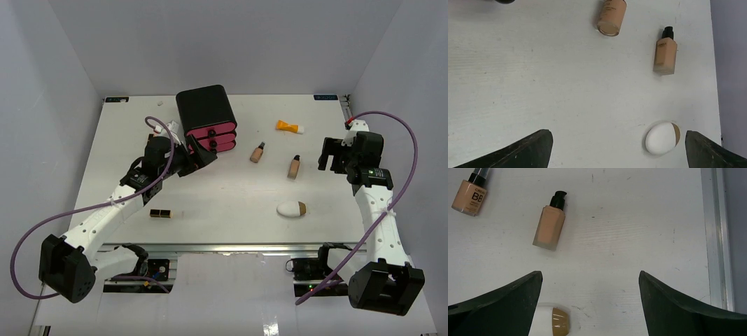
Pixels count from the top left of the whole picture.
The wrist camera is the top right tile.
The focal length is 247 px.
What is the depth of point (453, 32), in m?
0.26
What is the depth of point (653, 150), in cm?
48.2
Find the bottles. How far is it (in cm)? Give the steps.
Location: (612, 13)
Endpoints: (602, 4), (625, 10)
Size in pixels = sqrt((625 - 602)^2 + (10 - 4)^2) = 24 px
Real size ≈ 3.8 cm
Distance from the camera = focal length * real size / size in pixels = 247 * 3.8 / 24 = 39.1 cm
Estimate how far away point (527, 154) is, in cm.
11.5
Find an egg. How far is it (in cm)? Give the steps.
Location: (663, 137)
Endpoints: (658, 123), (666, 152)
Size in pixels = sqrt((666 - 658)^2 + (152 - 123)^2) = 30 px
Real size ≈ 6.1 cm
Distance from the camera = focal length * real size / size in pixels = 247 * 6.1 / 30 = 50.2 cm
